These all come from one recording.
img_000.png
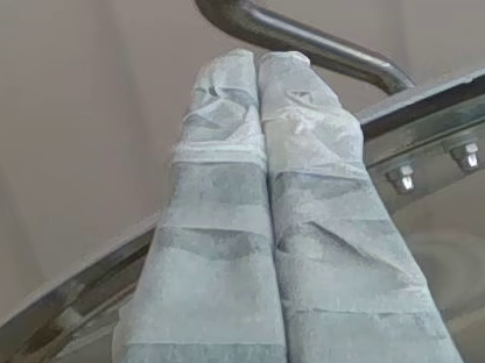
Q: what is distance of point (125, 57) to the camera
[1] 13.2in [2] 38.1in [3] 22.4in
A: 1
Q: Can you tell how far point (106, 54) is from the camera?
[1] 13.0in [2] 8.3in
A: 1
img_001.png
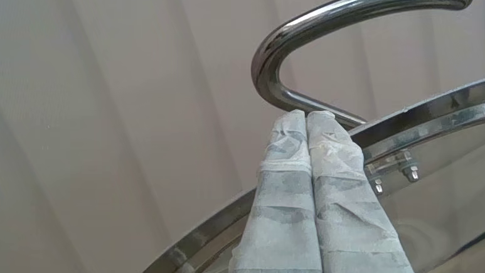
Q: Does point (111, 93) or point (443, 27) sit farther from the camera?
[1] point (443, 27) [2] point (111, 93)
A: 1
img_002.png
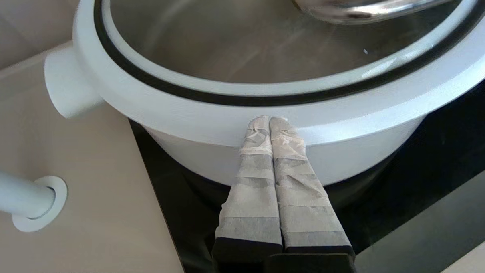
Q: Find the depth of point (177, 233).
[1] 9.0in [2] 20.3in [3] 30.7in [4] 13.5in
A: 1
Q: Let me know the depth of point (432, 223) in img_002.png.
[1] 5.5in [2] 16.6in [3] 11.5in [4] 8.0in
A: 4
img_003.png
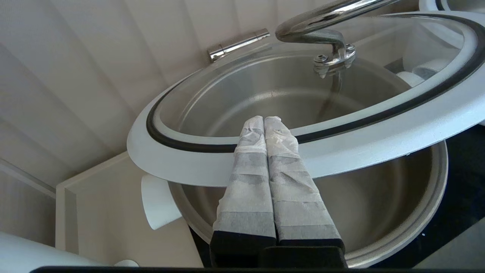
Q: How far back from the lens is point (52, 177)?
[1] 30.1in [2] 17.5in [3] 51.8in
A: 2
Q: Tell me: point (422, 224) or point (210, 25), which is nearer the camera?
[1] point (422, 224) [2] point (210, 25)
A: 1
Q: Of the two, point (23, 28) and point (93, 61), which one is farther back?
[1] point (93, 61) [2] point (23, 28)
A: 1
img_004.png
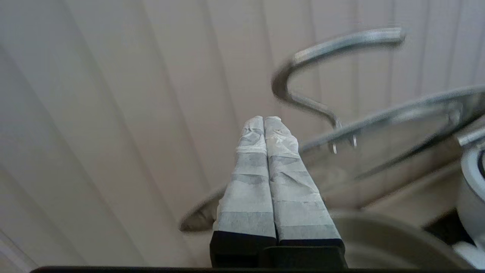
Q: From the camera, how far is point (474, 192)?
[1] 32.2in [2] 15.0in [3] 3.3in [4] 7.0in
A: 2
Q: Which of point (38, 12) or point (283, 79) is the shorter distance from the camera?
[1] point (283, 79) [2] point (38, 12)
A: 1
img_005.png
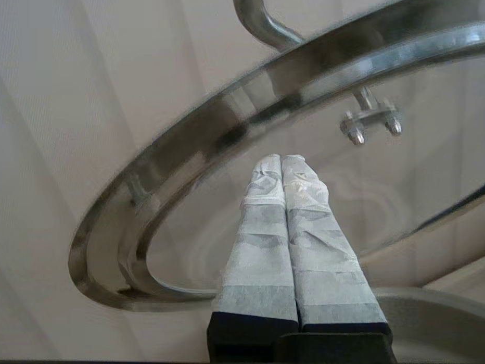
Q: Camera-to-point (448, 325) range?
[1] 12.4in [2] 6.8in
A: 1
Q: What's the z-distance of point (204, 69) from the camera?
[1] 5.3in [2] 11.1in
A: 2
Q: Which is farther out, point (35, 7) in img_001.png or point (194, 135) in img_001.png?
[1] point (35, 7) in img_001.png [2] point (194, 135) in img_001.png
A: 2
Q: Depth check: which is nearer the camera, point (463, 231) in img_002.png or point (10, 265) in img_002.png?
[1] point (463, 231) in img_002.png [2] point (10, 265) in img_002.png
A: 1
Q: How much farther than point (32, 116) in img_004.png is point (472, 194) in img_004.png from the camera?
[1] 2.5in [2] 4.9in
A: 2
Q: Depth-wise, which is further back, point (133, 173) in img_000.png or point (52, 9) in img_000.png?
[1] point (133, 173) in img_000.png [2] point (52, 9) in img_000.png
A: 1
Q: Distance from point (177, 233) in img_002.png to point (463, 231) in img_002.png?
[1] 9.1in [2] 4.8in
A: 1
